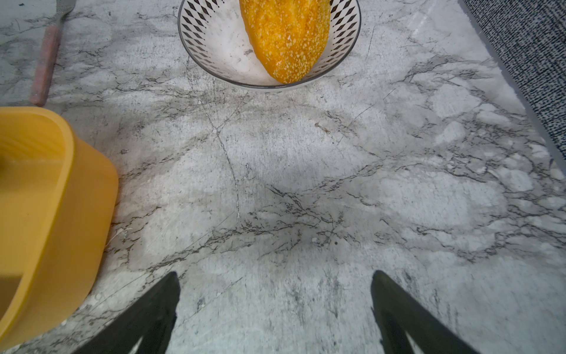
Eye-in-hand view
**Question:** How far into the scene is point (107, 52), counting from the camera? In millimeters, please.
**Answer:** Its depth is about 268 mm.

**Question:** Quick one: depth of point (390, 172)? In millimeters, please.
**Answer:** It's roughly 204 mm from the lens.

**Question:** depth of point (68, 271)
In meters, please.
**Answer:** I'd say 0.138 m.

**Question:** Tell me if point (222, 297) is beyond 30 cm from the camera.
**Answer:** no

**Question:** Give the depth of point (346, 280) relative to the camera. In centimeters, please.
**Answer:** It's about 17.1 cm away.

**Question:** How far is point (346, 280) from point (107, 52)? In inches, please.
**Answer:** Close to 15.2 in.

